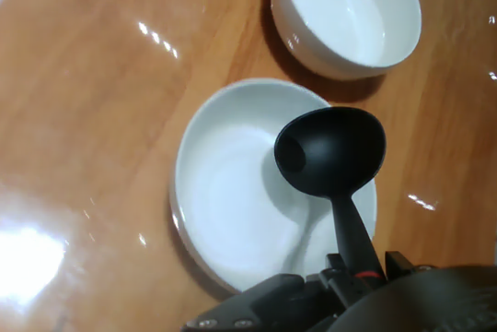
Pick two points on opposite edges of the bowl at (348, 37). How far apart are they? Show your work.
Real span ≈ 15.7 cm
Edge pixels: (283, 40), (418, 40)
Span in pixels = 418 - 283 = 135 px
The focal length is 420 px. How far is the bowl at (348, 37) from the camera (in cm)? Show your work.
Depth = focal length * real span / span in pixels = 420 * 15.7 / 135 = 48.8 cm
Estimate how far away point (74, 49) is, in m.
0.38
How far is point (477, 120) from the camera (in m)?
0.62
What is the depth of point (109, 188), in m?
0.36
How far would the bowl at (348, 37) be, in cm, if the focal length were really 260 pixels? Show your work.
Depth = focal length * real span / span in pixels = 260 * 15.7 / 135 = 30.2 cm
